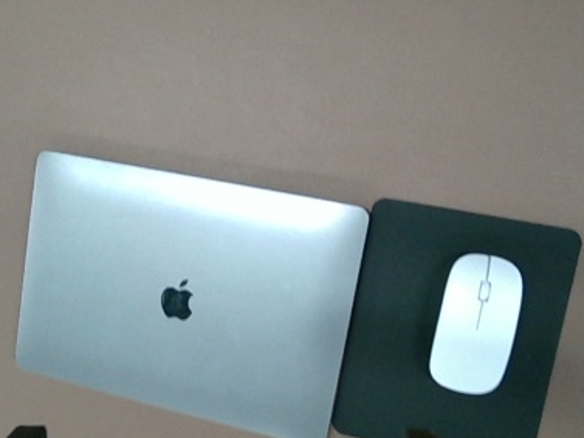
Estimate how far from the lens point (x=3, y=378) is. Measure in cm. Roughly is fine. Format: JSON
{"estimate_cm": 57}
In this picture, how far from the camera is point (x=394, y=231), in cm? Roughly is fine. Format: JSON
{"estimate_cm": 50}
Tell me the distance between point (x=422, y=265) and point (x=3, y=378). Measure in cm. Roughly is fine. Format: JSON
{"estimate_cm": 41}
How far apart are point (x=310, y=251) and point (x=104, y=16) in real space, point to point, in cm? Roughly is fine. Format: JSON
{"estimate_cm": 28}
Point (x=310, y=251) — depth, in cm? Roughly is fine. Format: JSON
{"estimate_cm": 50}
